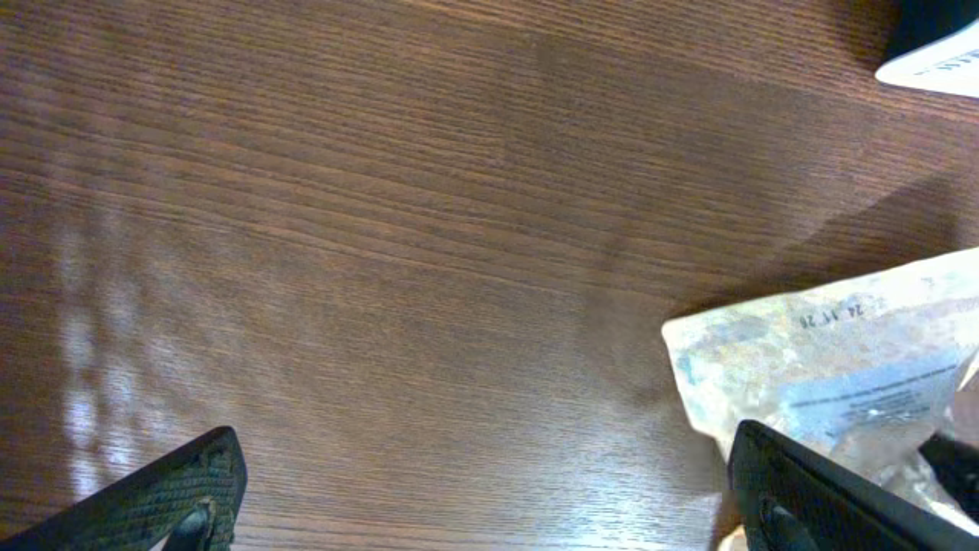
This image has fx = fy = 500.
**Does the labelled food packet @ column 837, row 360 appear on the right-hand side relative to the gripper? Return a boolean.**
True

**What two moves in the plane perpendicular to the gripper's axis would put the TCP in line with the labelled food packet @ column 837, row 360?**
It's 6.7 inches to the right and 2.8 inches down.

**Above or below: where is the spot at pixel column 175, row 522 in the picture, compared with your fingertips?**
The spot at pixel column 175, row 522 appears below the fingertips in the picture.

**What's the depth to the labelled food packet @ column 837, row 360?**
That's 9.4 inches.

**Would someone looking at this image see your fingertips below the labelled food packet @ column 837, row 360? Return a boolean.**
True.

